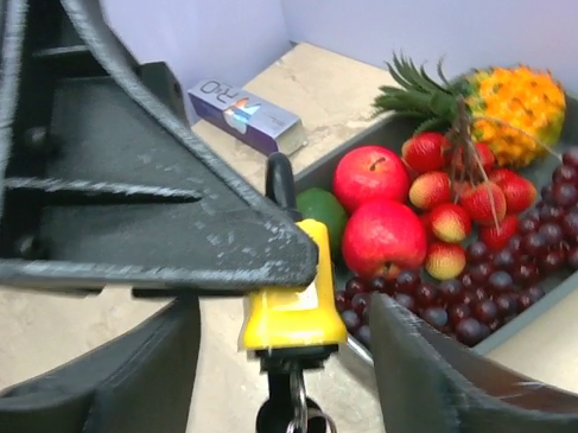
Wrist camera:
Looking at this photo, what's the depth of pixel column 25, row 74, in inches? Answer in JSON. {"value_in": 4.9}
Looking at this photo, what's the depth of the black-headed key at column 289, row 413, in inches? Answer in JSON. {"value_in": 5.1}
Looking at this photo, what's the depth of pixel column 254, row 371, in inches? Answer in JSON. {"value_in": 17.0}
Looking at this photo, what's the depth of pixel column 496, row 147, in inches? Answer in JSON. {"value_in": 18.4}
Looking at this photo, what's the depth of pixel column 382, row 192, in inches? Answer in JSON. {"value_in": 18.0}
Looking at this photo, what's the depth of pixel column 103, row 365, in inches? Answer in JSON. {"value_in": 3.4}
